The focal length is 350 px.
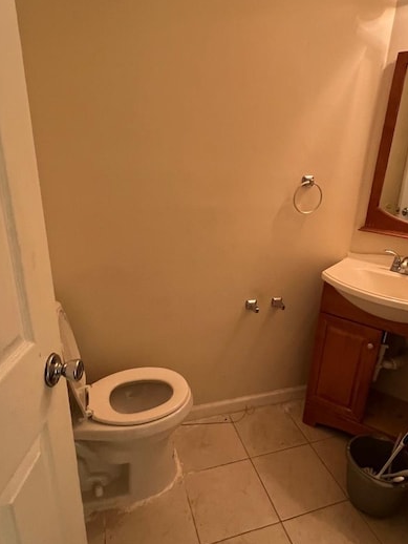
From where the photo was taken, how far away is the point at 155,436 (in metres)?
1.33

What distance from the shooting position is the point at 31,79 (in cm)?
124

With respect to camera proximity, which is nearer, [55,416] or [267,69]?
[55,416]

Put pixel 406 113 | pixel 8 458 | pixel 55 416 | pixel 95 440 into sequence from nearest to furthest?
pixel 8 458 → pixel 55 416 → pixel 95 440 → pixel 406 113

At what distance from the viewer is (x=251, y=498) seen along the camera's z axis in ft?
4.74

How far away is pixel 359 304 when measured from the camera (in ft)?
4.83

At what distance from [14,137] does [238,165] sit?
105 cm

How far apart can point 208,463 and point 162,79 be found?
5.41 feet

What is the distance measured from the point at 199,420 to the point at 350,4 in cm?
205

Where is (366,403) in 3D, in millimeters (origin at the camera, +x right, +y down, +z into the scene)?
(825, 667, 1670)

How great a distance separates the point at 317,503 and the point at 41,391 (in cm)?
130

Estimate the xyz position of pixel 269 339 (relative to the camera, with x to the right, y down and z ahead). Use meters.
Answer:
(0.36, 0.38, 1.88)

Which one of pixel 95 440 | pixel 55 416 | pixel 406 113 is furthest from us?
pixel 406 113

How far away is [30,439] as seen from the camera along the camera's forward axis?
26.5 inches

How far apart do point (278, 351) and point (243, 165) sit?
3.31ft

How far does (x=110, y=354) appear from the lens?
65.7 inches

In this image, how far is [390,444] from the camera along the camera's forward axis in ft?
4.74

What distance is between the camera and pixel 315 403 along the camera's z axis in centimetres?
176

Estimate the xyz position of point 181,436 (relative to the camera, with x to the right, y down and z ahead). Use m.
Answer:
(-0.10, 0.86, 1.80)

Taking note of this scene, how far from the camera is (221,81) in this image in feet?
4.64

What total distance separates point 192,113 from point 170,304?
816 mm

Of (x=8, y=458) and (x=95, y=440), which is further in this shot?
(x=95, y=440)
